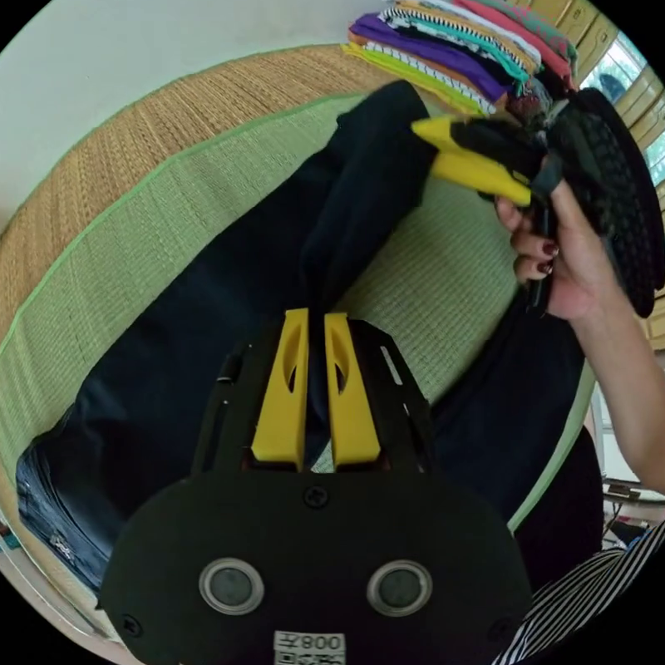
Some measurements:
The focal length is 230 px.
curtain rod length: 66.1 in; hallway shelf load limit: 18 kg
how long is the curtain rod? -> 66.1 in
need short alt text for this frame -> Two yellow-tipped grippers handling a dark garment on a woven mat
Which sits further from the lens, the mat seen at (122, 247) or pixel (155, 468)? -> The mat seen at (122, 247).
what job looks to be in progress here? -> Folding dark clothing
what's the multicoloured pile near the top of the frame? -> It's a stack of folded fabric items, probably clothes.
